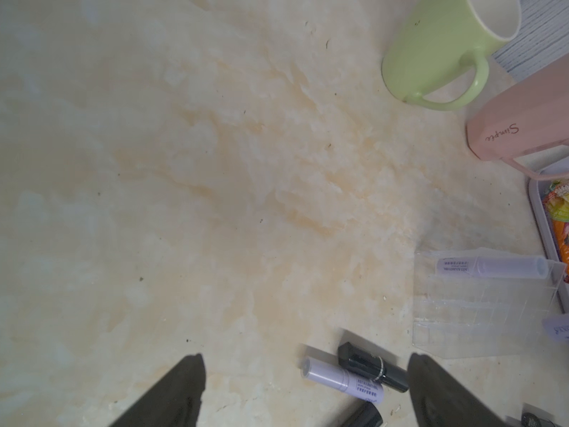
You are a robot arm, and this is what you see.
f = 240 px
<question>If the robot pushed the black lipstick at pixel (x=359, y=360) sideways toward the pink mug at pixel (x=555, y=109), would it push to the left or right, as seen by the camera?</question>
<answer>Right.</answer>
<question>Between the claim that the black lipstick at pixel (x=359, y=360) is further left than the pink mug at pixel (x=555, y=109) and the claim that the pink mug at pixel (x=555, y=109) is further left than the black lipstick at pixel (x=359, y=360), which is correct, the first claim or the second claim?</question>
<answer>The first claim.</answer>
